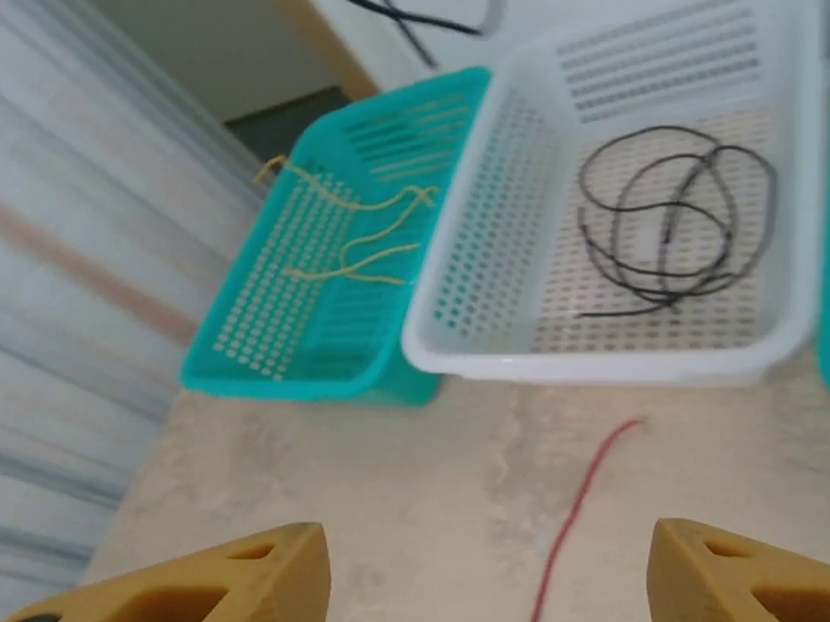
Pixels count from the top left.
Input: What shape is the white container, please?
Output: Rectangular with rounded corners
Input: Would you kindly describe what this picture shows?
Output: A slightly blurry view past two yellowish gripper fingers shows a teal basket holding yellow strands, a white basket holding a looped black cable, and a red strand lying on the pale surface in front of them.
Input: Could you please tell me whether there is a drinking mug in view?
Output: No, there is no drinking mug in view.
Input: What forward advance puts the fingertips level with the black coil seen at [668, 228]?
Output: 0.399 m
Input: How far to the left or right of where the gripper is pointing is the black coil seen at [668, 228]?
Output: Right: 0.142 m
